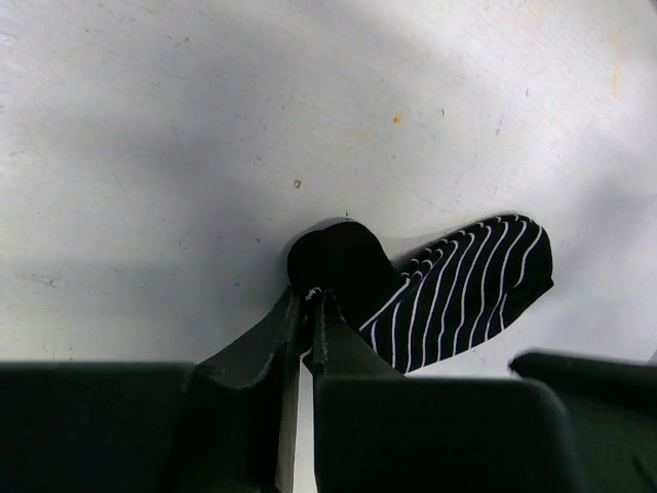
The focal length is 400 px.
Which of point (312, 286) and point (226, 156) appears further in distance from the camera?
point (312, 286)

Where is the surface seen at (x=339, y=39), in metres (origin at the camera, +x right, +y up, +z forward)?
(0.004, 0.063, 0.119)

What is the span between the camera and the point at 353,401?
3.2 cm

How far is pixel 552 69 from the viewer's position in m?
0.174

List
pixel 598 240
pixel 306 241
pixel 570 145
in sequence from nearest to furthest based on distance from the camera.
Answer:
pixel 306 241 → pixel 570 145 → pixel 598 240

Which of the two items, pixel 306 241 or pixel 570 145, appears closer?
pixel 306 241

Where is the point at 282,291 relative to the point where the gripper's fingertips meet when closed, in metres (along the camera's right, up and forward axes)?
(-0.011, 0.002, 0.002)

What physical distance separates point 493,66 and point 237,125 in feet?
0.346

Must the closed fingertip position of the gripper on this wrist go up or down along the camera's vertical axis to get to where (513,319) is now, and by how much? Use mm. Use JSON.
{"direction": "down", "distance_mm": 25}

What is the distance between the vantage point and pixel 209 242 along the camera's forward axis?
5.00 inches

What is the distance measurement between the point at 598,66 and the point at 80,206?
0.226 metres

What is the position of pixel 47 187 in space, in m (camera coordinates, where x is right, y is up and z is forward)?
(-0.069, 0.015, 0.098)

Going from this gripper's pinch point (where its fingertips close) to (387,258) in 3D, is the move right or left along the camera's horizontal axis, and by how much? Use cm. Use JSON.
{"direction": "right", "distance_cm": 3.1}

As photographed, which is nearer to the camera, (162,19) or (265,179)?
(162,19)

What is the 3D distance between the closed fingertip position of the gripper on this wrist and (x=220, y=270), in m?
0.035

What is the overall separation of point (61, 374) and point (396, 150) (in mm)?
134

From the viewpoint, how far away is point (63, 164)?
98 millimetres

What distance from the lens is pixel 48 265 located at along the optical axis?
0.106m

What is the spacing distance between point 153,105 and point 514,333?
10.22 inches

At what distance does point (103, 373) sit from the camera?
3.4cm

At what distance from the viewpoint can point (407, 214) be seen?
0.549 feet

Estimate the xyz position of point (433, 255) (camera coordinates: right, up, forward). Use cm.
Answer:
(4.8, -0.3, 18.1)

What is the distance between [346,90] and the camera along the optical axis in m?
0.128

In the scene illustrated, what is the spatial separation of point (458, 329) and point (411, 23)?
5.90 inches

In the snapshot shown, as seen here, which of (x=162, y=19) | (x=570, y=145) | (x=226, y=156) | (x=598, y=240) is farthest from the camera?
(x=598, y=240)

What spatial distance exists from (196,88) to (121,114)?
0.065 ft

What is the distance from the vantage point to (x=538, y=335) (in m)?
0.294
